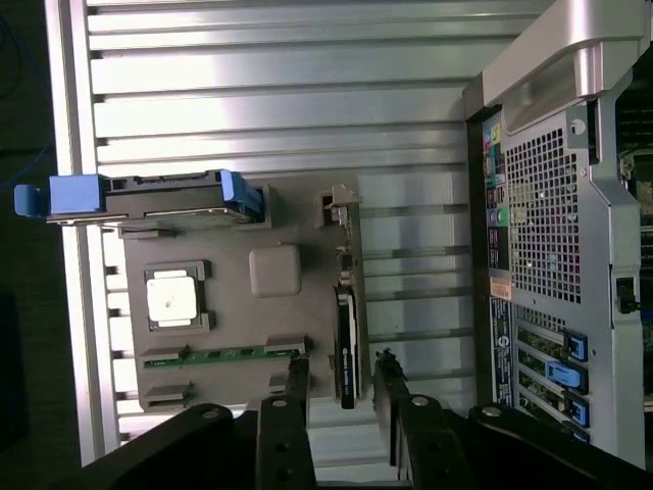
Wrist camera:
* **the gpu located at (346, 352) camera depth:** 0.301 m
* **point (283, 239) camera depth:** 0.372 m
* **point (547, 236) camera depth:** 0.275 m
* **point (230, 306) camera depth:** 0.371 m
